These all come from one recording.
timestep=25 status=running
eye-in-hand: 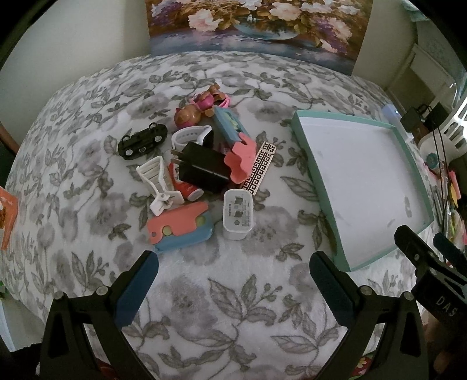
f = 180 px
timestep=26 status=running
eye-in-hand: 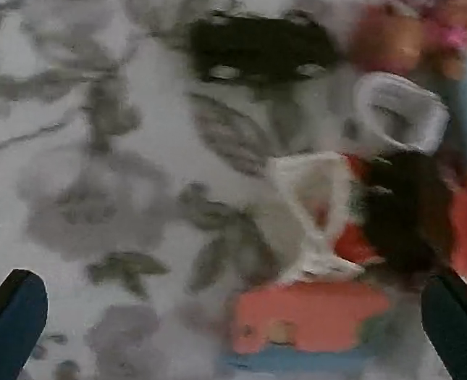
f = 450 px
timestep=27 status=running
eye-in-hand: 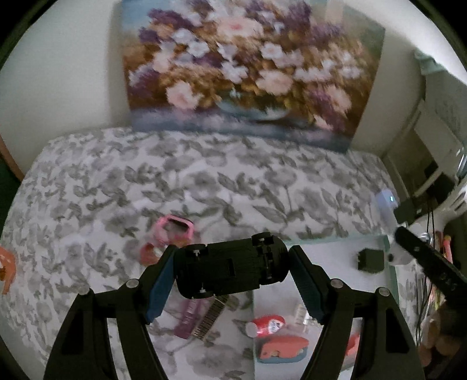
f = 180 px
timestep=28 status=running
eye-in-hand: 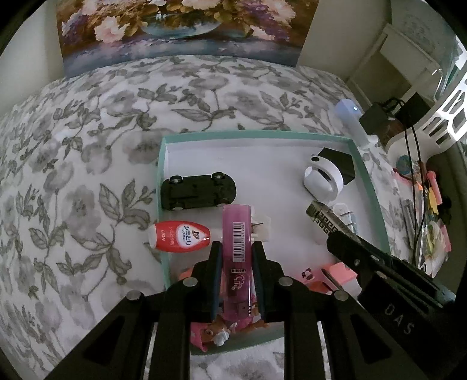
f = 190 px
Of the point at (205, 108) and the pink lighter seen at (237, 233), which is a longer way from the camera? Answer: The point at (205, 108).
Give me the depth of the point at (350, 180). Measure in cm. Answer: Approximately 23.3 cm.
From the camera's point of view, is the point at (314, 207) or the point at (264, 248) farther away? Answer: The point at (264, 248).
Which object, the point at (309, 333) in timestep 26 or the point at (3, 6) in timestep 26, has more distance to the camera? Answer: The point at (3, 6) in timestep 26.
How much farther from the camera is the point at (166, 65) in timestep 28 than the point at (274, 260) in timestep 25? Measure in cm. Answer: 10.9 cm.
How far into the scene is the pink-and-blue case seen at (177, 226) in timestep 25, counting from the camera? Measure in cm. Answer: Approximately 17.8 cm.
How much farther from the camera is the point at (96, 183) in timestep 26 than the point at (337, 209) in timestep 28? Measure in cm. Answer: 2.7 cm.
